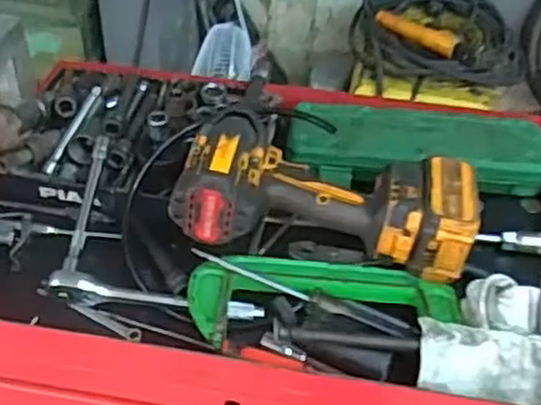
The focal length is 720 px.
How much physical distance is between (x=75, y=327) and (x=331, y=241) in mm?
254

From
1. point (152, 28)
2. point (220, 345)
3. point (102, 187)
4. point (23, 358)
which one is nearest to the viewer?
point (220, 345)

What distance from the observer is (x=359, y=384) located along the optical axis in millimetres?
607

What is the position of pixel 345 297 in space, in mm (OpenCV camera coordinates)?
(66, 84, 640)

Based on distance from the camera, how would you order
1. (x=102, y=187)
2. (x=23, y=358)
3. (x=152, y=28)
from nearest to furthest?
1. (x=23, y=358)
2. (x=102, y=187)
3. (x=152, y=28)

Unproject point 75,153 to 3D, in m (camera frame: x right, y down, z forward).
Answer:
(-0.216, -0.055, 0.790)

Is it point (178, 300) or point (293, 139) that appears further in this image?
point (293, 139)

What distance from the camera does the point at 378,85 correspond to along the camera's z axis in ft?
5.339

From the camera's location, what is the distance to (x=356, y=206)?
0.669 meters

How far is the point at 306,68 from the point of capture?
215.1 cm

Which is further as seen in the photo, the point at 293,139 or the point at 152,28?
the point at 152,28

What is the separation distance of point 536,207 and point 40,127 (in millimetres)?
565

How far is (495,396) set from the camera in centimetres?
57.7

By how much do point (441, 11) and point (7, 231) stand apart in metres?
1.382

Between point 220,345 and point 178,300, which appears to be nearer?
point 220,345

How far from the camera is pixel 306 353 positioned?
60.9cm

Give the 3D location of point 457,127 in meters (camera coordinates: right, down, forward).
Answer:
(0.206, -0.083, 0.799)

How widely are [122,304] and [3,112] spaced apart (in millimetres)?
243

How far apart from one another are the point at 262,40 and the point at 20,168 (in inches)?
59.82

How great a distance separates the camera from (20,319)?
2.180 ft

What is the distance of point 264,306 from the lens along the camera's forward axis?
0.649 meters

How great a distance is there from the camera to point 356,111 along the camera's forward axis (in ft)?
2.708

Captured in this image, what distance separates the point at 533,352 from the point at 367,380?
134 mm
